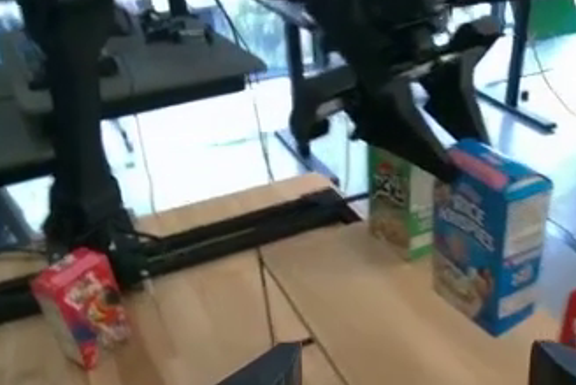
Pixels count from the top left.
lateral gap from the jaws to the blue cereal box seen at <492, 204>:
right by 7 cm
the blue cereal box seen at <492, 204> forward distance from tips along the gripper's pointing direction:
26 cm
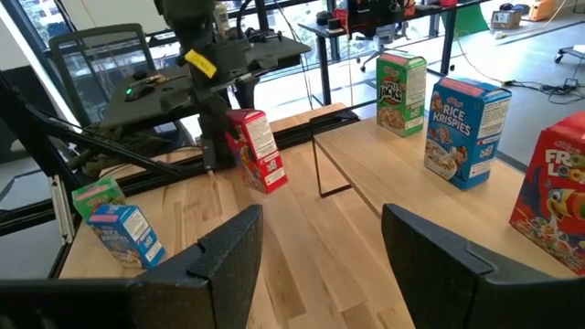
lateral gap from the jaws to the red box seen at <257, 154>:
left by 7 cm
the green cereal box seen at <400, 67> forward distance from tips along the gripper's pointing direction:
37 cm
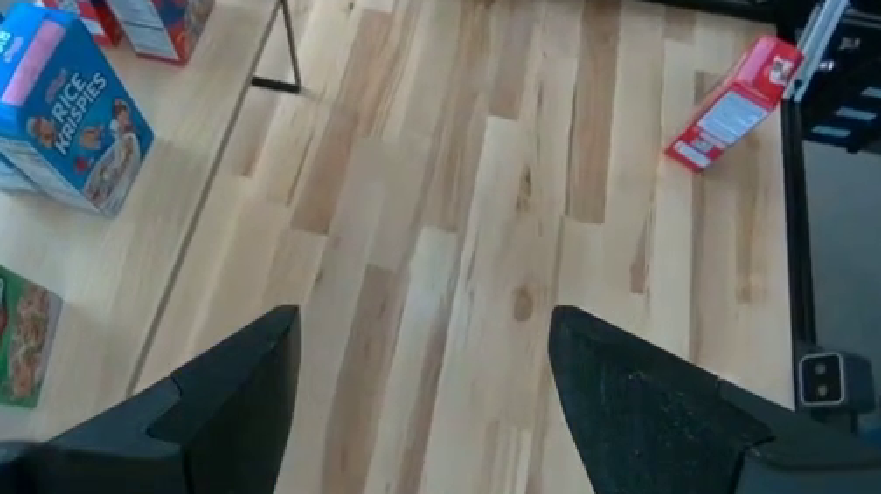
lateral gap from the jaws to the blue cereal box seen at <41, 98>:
left by 20 cm
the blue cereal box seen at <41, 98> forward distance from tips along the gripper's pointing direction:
22 cm
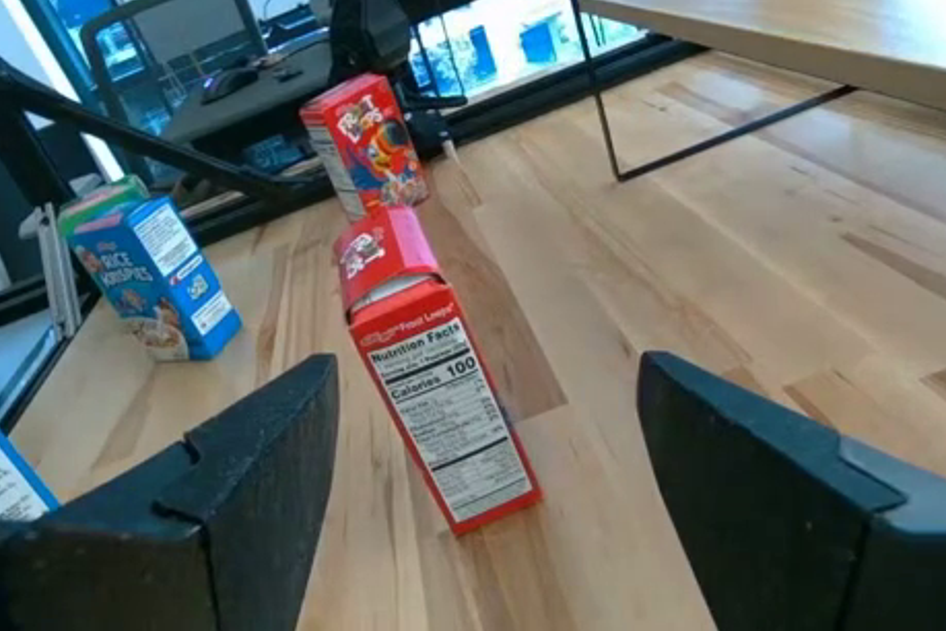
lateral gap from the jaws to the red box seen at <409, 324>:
left by 2 cm
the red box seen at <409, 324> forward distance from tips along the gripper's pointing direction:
12 cm
